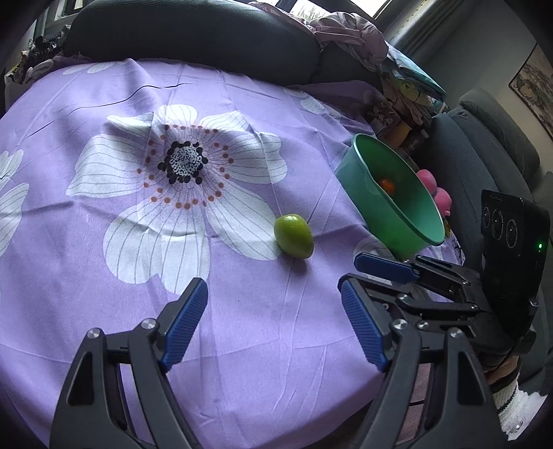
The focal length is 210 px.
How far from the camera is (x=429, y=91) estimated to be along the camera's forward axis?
0.510 m

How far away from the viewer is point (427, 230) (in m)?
0.287

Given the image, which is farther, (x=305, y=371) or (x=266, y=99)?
(x=266, y=99)

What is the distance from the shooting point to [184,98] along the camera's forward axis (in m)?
0.264

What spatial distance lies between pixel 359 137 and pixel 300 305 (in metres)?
0.252

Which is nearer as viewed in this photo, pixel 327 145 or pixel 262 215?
pixel 262 215

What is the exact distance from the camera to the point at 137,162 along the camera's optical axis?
0.169m

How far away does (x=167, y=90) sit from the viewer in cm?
25.9

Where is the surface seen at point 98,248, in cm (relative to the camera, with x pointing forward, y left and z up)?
(10.7, 12.3, -1.5)

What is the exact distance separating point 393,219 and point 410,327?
16.5cm

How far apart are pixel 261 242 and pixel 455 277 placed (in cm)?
18.4

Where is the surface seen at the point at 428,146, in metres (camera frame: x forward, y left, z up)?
(0.659, -0.620, 0.326)

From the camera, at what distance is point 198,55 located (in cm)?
37.2

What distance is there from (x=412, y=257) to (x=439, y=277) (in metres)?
0.139

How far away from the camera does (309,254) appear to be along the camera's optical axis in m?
0.194

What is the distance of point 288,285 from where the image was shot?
0.183 m

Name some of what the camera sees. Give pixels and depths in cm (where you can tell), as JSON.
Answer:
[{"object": "purple flowered cloth", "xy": [172, 165], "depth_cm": 18.2}, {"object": "green bowl", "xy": [411, 221]}, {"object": "green fruit", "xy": [294, 236], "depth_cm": 18.7}]

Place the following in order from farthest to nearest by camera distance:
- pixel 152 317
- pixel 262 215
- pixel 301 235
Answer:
1. pixel 262 215
2. pixel 301 235
3. pixel 152 317
